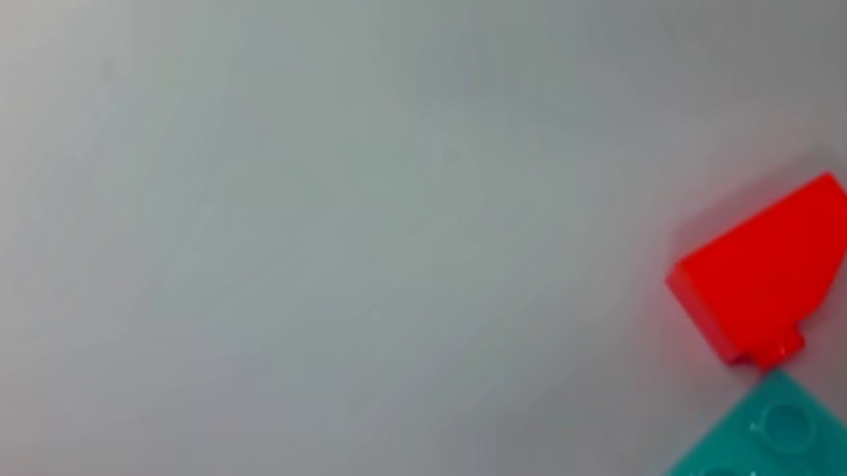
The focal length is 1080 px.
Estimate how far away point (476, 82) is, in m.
0.214
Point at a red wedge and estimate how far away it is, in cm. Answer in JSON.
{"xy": [764, 264], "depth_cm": 18.3}
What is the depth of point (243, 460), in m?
0.199
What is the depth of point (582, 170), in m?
0.206
